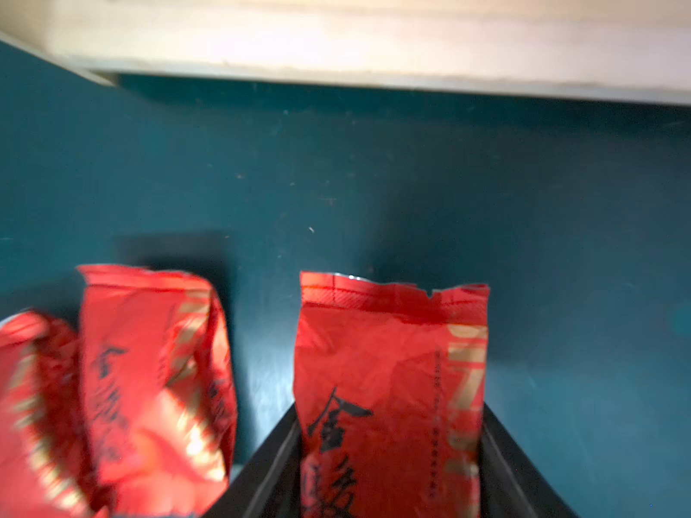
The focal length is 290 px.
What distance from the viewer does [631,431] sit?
4.44 inches

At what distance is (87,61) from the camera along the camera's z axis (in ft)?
0.408

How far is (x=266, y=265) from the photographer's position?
0.139m

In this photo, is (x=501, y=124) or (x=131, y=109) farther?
(x=131, y=109)

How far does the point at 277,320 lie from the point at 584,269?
137 millimetres

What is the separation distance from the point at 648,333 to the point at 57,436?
0.254 m

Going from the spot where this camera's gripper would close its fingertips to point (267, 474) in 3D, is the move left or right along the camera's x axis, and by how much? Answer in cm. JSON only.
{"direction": "left", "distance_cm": 3.0}

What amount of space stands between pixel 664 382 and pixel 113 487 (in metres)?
0.247

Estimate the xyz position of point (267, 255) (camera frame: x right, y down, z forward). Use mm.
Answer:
(-34, -2, 138)

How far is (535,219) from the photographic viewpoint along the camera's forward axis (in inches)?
4.48

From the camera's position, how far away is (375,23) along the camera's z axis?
10.1 centimetres

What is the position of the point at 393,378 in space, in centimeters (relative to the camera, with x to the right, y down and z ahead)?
(1.2, 2.7, 6.9)

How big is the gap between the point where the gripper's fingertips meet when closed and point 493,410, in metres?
0.062

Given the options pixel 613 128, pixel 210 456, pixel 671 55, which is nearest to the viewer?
pixel 671 55

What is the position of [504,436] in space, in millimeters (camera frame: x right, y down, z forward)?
(42, 43, 72)

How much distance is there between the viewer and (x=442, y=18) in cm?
9.6

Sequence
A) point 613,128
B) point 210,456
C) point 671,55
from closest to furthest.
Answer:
1. point 671,55
2. point 613,128
3. point 210,456

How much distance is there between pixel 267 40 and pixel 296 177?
47 mm

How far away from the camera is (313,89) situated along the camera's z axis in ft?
0.420

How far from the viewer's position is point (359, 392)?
70mm

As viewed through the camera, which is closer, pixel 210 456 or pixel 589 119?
pixel 589 119

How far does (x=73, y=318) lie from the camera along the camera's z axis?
0.528ft

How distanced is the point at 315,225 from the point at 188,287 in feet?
0.186

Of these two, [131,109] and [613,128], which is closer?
[613,128]

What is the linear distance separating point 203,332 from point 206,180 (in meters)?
0.063

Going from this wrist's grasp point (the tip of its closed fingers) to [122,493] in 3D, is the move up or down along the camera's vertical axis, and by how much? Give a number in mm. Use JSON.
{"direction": "down", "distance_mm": 50}

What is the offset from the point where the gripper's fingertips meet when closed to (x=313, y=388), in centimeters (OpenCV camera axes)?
(-2.0, -1.9, -2.3)
